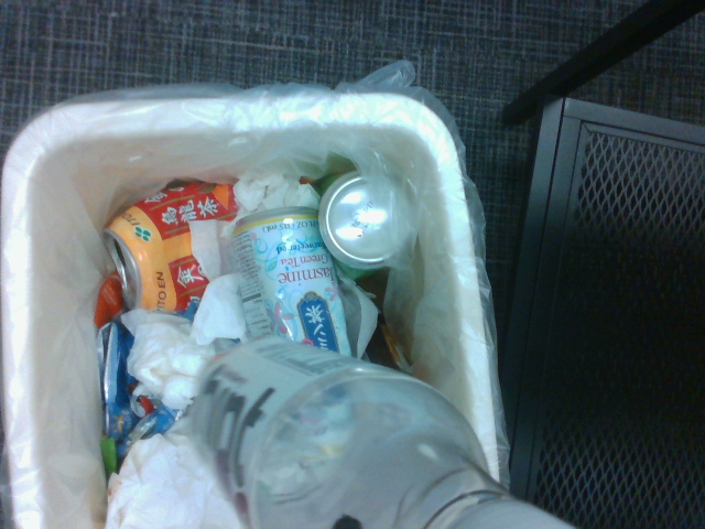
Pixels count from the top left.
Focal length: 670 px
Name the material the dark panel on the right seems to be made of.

Metal mesh

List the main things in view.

Trash bin, plastic liner, drink cans, clear bottle, crumpled tissues, wrappers, mesh panel, carpet

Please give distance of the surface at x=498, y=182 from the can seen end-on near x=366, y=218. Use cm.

They're about 41.7 centimeters apart.

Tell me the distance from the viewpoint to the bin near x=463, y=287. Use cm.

Roughly 34.7 centimeters.

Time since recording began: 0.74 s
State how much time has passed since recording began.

0.74 s have passed since recording began.

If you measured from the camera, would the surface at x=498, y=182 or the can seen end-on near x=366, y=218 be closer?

The can seen end-on near x=366, y=218, by the look of it.

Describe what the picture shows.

A clear bottle is over a lined white trash bin holding drink cans, crumpled tissues and wrappers, on a dark carpet beside a black mesh panel.

